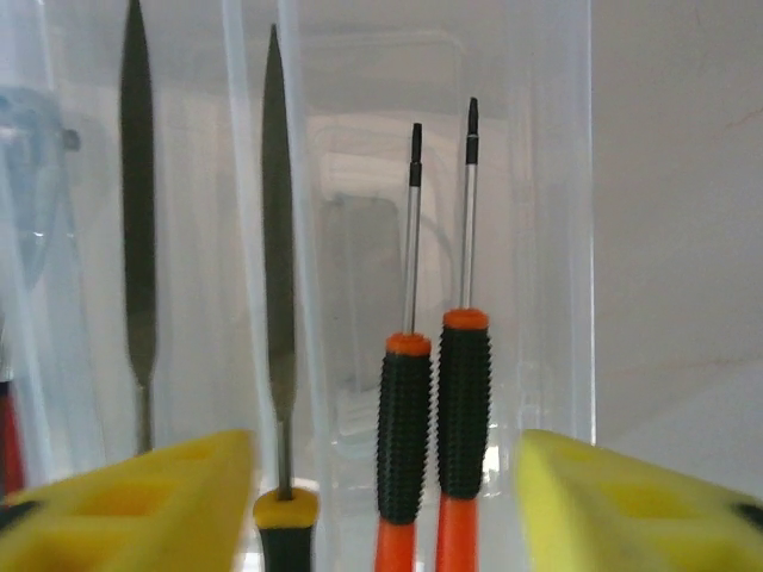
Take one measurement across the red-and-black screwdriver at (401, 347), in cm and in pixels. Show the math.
Real size ≈ 1.0 cm
Edges: (387, 347), (429, 349)
Apparent size = sqrt((429 - 387)^2 + (349 - 347)^2) = 42 px
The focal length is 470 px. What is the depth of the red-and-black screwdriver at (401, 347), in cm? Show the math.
Distance from the camera = focal length * real size / apparent size = 470 * 1.0 / 42 = 11.2 cm
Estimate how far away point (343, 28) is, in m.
0.211
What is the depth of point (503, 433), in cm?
23.8
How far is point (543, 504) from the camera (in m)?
0.082
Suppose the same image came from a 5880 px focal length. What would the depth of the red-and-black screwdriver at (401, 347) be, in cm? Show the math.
Distance from the camera = focal length * real size / apparent size = 5880 * 1.0 / 42 = 140.0 cm
